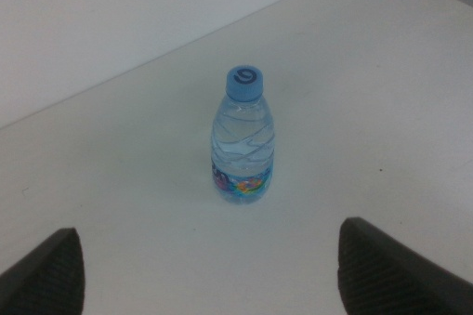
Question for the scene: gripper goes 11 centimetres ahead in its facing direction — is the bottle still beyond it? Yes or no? Yes
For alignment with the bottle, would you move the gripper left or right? Right
